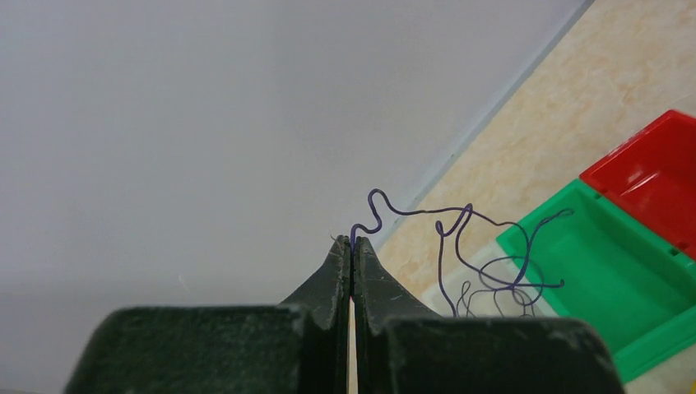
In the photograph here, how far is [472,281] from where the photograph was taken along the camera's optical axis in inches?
18.32

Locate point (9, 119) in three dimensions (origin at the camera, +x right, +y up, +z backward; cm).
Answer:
(-36.7, 8.4, -38.8)

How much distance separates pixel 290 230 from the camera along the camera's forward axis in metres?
0.607

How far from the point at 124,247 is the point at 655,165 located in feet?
2.304

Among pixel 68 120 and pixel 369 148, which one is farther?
pixel 369 148

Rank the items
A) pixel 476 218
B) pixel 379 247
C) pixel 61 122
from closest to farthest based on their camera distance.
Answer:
pixel 61 122 → pixel 476 218 → pixel 379 247

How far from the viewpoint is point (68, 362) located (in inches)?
20.92

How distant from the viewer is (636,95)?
0.500 metres

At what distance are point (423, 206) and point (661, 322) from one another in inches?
14.34

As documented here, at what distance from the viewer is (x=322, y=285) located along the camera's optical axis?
0.091 meters

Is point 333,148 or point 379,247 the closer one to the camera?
point 333,148

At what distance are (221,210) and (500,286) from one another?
41.3cm

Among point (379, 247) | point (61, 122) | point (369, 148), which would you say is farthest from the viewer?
point (379, 247)

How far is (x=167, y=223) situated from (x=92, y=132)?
15.1 cm

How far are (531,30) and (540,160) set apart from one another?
27.0 cm

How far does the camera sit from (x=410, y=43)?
1.806 feet

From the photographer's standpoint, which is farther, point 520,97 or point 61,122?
point 520,97

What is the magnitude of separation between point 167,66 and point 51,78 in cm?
11.6

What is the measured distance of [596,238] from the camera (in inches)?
17.26

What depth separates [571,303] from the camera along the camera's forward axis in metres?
0.420

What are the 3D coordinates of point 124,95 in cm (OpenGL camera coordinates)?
(-26.5, 12.1, -42.2)

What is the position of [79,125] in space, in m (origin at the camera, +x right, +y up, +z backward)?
(-0.314, 0.084, -0.416)

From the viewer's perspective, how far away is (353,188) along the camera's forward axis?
626 mm
